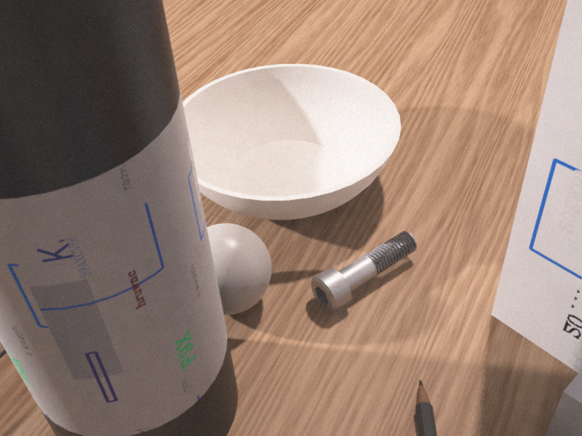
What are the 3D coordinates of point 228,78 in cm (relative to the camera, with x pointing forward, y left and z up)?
(40.0, 3.8, 8.4)

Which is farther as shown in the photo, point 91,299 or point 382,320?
point 382,320

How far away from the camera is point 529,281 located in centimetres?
27.8

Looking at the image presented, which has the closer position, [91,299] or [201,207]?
[91,299]

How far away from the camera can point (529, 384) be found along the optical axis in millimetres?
281

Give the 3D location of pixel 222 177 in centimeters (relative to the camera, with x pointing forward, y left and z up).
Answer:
(38.3, 4.0, 2.3)

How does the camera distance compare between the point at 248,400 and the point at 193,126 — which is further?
the point at 193,126

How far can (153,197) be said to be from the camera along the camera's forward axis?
175 mm

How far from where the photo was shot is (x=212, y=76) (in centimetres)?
48.0

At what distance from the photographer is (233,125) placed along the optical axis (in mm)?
405

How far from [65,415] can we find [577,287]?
196mm

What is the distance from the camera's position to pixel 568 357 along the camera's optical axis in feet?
0.927

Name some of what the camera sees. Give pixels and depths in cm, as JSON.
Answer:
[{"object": "bowl", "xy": [289, 139], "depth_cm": 41.0}]

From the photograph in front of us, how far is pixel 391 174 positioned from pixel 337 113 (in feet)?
0.167

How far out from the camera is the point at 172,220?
187 millimetres

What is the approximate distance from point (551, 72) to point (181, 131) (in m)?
0.125

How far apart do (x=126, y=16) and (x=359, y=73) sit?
342mm

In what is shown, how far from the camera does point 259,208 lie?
12.70 inches
